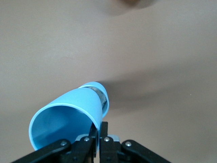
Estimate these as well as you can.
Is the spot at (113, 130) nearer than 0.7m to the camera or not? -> yes
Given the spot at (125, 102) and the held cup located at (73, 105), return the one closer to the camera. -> the held cup located at (73, 105)
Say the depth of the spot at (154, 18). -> approx. 0.334m
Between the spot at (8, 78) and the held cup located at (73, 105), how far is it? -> approx. 0.333m
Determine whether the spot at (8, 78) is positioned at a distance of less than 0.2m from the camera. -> no
